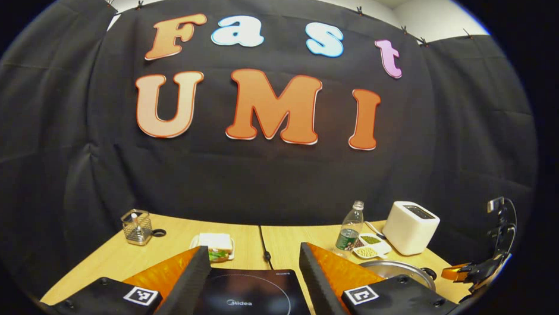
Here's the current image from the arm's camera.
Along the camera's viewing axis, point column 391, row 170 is 767 mm out.
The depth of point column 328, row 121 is 703 mm.
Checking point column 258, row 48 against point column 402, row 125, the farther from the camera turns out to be point column 402, row 125.
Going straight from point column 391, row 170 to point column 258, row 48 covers 805 mm.
